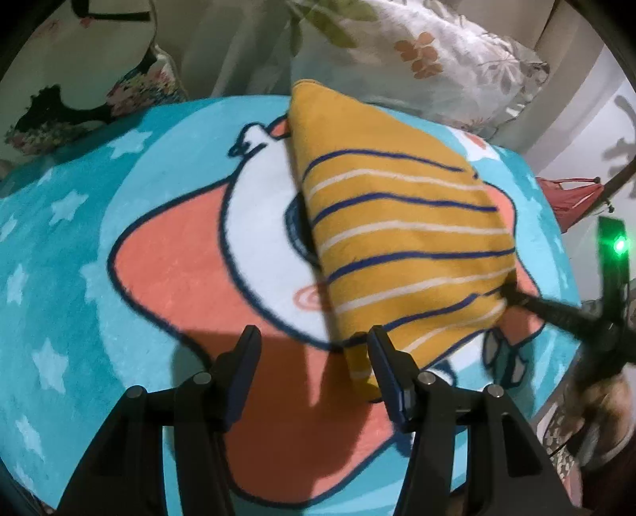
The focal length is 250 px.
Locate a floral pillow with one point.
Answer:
(429, 60)

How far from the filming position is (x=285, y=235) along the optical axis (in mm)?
192

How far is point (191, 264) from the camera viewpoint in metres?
0.17

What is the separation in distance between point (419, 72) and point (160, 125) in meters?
0.34

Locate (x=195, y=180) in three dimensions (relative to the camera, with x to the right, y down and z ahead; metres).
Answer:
(-0.110, -0.077, 0.195)

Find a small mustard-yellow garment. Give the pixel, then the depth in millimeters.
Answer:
(398, 238), 145 millimeters

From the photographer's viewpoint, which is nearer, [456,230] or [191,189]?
[456,230]

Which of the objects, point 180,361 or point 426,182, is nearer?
point 180,361

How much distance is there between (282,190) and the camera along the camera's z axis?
0.21 metres

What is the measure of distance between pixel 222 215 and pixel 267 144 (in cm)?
9.5

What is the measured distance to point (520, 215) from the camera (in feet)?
1.00

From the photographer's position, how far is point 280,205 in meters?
0.20

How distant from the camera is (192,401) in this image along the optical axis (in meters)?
0.06

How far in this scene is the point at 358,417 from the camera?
0.498 ft

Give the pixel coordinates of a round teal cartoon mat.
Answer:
[72, 278]

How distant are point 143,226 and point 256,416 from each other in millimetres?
174

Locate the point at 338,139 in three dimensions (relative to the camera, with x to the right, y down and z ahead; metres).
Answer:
(0.018, -0.098, 0.173)

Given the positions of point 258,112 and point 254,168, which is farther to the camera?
point 258,112

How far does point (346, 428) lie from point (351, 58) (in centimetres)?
38.9

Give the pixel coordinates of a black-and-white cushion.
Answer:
[80, 79]

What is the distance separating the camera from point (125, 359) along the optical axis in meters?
0.13
